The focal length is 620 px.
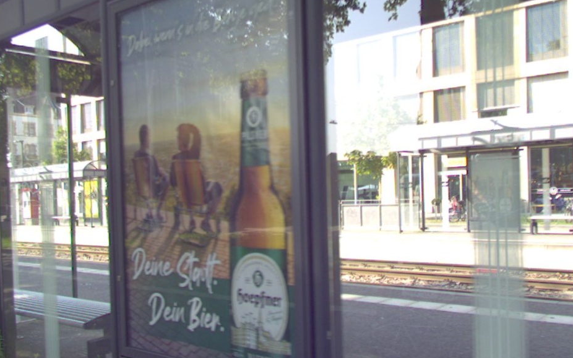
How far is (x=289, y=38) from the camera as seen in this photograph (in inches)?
99.0

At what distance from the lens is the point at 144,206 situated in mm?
3060

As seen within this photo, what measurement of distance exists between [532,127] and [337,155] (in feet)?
2.16

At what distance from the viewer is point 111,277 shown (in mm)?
8650

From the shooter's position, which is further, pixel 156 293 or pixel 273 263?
pixel 273 263

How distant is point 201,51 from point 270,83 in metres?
0.44

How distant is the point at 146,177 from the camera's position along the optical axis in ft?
10.0

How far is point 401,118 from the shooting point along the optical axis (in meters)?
2.24

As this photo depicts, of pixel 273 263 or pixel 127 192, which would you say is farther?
pixel 273 263

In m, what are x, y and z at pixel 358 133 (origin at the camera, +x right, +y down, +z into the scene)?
(0.25, -0.15, 2.17)

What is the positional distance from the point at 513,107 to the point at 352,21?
65cm

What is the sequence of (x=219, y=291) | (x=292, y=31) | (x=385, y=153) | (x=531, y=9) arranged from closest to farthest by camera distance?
1. (x=531, y=9)
2. (x=385, y=153)
3. (x=292, y=31)
4. (x=219, y=291)

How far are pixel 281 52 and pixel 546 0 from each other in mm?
1033

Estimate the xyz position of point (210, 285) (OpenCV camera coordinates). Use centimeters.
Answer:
(-95, 128, 758)

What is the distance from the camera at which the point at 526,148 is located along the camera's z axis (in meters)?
1.96

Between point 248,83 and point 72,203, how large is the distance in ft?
13.6

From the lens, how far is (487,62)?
2.03 meters

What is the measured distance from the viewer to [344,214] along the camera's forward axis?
7.55 ft

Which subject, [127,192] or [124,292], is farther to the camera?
[124,292]

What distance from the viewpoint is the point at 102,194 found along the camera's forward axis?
10.4ft

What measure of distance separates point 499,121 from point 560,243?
17.3 inches

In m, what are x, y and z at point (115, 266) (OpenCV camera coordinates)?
(-2.88, 1.42, 10.20)

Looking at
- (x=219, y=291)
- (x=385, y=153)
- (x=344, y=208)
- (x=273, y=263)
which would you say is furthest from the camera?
(x=273, y=263)
